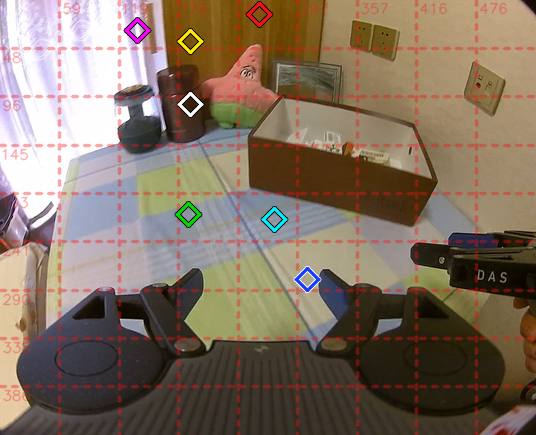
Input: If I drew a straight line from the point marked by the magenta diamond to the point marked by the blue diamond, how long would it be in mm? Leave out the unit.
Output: 1481
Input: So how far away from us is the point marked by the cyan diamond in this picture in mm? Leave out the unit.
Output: 434
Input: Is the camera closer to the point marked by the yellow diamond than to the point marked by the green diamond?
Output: No.
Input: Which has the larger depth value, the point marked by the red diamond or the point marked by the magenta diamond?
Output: point marked by the magenta diamond
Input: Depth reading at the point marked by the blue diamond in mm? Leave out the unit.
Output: 354
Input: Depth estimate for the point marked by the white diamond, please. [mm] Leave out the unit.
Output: 561
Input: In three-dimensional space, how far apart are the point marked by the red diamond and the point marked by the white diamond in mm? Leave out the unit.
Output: 343
